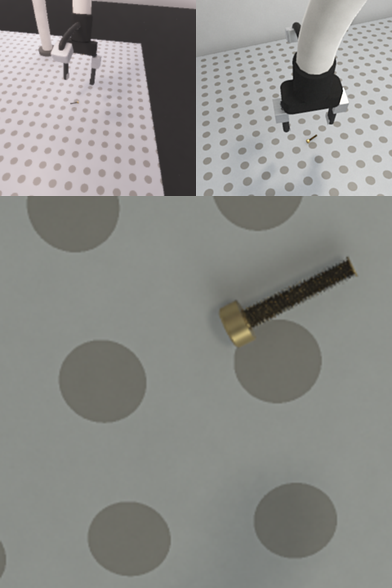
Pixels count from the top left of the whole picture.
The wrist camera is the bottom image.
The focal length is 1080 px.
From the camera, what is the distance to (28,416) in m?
0.24

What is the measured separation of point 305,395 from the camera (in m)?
0.24

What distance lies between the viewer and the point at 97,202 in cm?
22.8

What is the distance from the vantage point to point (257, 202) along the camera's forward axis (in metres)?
0.23

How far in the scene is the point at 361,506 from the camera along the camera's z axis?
9.80 inches

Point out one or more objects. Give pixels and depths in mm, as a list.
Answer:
- bolt (278, 303): 227 mm
